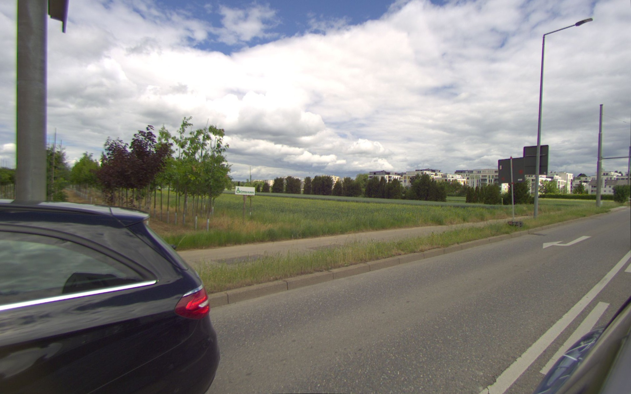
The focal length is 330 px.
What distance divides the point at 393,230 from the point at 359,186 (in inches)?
2347

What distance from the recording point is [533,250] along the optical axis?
8770 millimetres

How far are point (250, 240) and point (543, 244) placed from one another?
10.2 m

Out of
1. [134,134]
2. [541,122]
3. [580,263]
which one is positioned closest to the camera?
[580,263]

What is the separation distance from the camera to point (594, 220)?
19.3m

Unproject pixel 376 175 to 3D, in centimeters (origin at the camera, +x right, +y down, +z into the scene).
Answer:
(1456, -374, 7329)

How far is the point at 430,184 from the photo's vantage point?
6318 centimetres

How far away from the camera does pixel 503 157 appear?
13849 millimetres

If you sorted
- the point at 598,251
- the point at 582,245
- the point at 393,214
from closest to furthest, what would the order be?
1. the point at 598,251
2. the point at 582,245
3. the point at 393,214

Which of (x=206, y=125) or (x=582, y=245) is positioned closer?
(x=582, y=245)

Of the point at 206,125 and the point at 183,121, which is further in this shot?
the point at 183,121

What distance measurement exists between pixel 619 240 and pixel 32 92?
1604cm

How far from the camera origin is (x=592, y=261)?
7509mm

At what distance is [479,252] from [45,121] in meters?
9.09

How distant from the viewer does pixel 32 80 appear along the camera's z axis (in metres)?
4.15

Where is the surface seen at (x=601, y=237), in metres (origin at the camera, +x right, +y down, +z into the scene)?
(10.26, 1.51, 11.52)

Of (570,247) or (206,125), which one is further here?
(206,125)

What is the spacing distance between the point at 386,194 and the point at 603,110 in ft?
132

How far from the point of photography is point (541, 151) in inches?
705

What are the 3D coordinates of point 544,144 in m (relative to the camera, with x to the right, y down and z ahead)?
(12.90, -2.60, 18.04)

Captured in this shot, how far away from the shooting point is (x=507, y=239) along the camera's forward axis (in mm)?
10927

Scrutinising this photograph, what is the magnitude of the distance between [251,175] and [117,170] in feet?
28.3

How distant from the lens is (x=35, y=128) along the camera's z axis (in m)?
4.18
